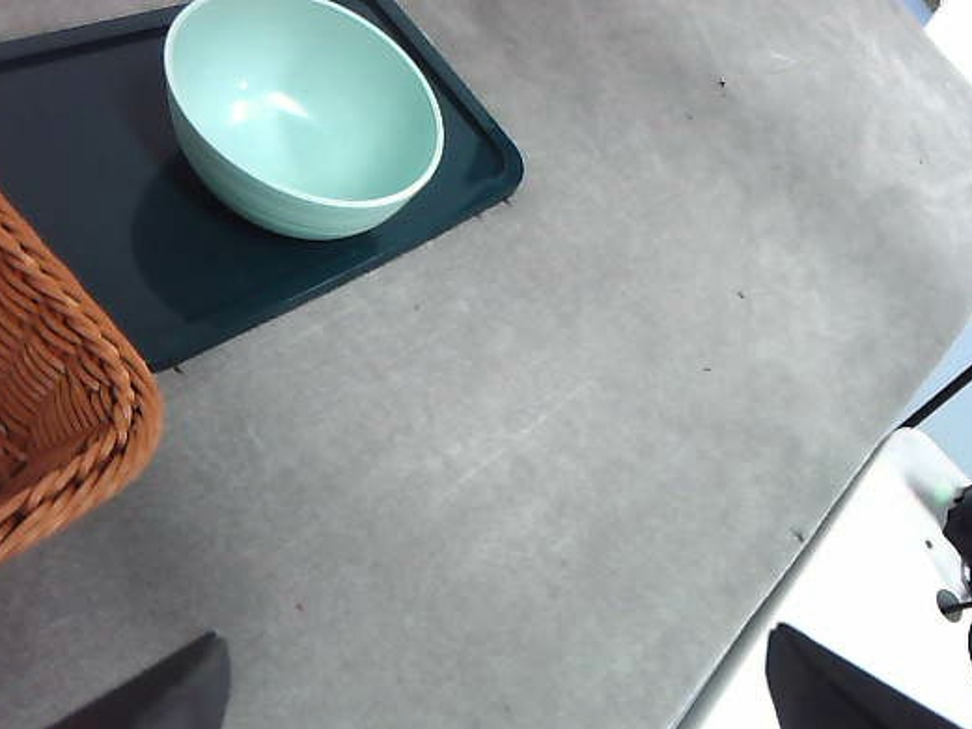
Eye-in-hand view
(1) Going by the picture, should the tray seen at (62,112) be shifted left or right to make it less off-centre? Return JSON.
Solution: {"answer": "right"}
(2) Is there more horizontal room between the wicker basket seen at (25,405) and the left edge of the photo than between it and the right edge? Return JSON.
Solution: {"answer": "no"}
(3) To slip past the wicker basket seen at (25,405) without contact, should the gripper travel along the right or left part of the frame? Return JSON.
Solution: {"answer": "right"}
